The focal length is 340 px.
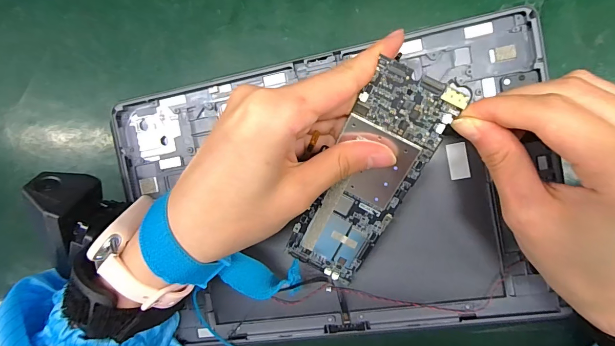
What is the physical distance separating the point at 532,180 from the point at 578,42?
12.3 cm

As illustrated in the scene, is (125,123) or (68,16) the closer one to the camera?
(125,123)

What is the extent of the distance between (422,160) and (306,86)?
69 millimetres

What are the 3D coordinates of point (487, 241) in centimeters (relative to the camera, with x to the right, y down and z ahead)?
(10.3, 3.9, 19.6)

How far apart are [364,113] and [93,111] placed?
212mm

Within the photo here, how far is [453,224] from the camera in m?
0.20

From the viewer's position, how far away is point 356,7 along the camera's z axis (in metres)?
0.23

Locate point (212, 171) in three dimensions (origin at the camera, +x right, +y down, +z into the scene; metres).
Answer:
(-0.040, -0.001, 0.143)

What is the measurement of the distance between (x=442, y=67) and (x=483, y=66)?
0.071ft

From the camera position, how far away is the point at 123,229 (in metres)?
0.17

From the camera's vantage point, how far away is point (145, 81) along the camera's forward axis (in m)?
0.25

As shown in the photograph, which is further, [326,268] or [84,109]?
[84,109]

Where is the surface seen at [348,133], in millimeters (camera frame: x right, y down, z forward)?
(20, -20, 172)

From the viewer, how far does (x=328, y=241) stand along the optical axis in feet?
0.65

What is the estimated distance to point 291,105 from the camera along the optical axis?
0.14 metres

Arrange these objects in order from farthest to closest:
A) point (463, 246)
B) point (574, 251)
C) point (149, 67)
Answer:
point (149, 67), point (463, 246), point (574, 251)

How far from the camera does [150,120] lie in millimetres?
228

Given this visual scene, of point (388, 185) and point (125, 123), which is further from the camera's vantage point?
point (125, 123)

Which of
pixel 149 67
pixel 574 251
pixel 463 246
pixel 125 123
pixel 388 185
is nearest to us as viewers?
pixel 574 251

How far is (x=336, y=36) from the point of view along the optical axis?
23.0 cm

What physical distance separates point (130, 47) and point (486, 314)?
29.5 centimetres

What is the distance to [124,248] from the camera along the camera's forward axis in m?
0.17
